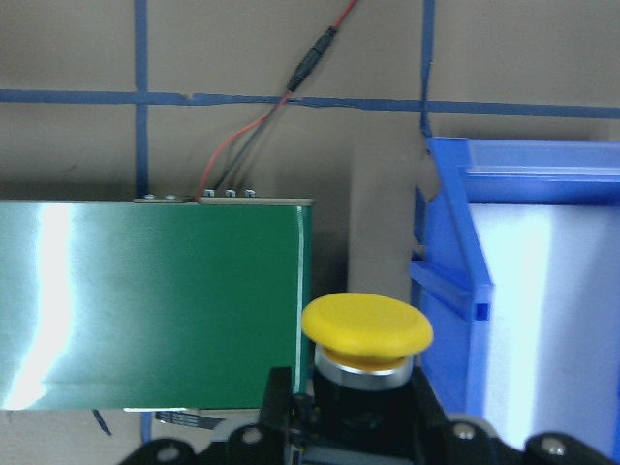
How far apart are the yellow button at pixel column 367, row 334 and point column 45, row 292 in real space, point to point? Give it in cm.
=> Around 27.2 cm.
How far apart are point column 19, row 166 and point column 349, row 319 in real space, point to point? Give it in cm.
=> Around 34.9 cm.
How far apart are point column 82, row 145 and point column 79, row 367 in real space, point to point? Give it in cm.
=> Around 17.7 cm.
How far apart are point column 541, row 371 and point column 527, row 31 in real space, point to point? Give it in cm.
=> Around 29.3 cm.
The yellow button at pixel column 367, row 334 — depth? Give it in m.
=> Around 0.135 m.
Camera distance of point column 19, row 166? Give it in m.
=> Around 0.370 m.
